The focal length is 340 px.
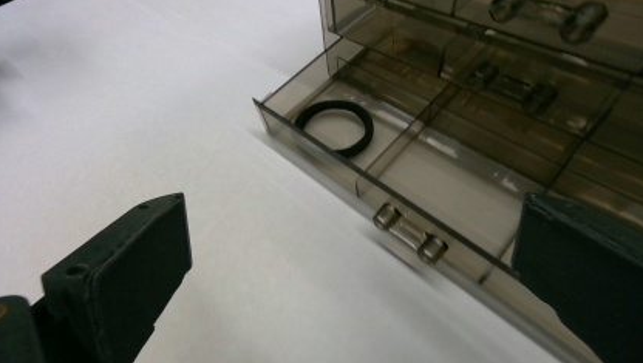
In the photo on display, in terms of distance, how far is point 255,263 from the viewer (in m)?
0.173

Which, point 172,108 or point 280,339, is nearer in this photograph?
point 280,339

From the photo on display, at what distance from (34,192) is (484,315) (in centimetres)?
27.5

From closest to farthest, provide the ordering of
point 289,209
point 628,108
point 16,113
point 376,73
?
point 628,108 < point 289,209 < point 376,73 < point 16,113

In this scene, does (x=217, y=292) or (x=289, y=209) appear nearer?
(x=217, y=292)

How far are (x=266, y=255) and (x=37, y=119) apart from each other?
0.232 metres

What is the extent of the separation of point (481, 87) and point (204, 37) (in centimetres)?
24.4

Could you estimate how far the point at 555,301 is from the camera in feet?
0.249

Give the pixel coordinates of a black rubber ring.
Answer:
(334, 128)

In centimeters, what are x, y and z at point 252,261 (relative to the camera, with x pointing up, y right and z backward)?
(-4.1, -3.6, -17.3)

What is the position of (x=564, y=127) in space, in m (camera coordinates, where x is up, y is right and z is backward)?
(0.023, 0.105, -0.145)

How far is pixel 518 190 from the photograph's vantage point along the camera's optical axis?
0.176 metres

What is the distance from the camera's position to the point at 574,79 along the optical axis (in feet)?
0.420

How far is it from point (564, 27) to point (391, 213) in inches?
3.74

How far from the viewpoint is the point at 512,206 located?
17.2 centimetres

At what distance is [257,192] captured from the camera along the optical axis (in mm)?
197

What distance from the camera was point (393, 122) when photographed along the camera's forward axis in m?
0.211

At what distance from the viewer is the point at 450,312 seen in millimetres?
148
